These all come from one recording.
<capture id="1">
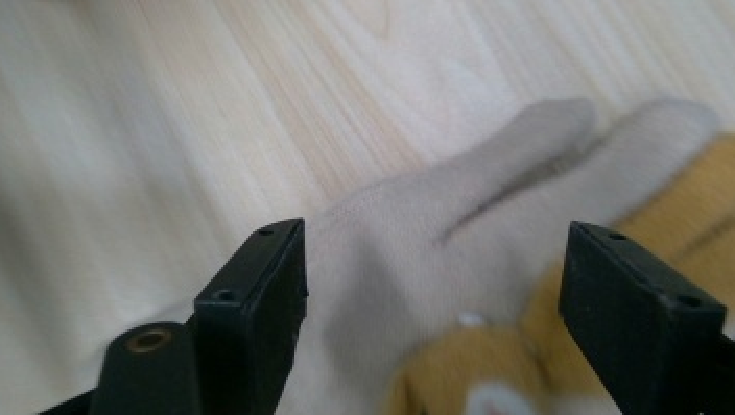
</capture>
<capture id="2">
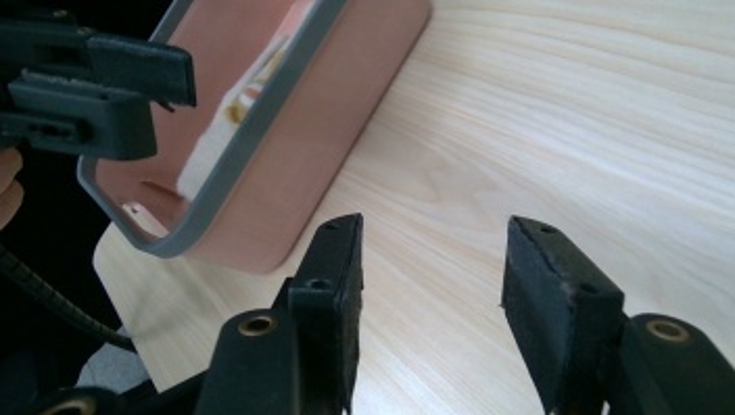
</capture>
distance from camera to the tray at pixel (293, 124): 28 cm.
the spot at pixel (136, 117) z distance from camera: 15 cm.
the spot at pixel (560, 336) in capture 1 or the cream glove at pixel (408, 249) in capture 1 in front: The spot at pixel (560, 336) in capture 1.
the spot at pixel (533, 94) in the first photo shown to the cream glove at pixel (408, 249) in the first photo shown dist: 7 cm.
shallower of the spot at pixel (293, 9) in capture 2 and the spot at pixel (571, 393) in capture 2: The spot at pixel (571, 393) in capture 2.
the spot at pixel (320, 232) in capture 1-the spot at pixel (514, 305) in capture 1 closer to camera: The spot at pixel (514, 305) in capture 1.
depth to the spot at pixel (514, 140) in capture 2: 26 cm.
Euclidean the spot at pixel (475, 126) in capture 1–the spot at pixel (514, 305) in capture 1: 7 cm.
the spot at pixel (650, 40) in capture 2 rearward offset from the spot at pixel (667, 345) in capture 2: 17 cm.
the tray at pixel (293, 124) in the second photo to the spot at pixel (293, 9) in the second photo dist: 21 cm.
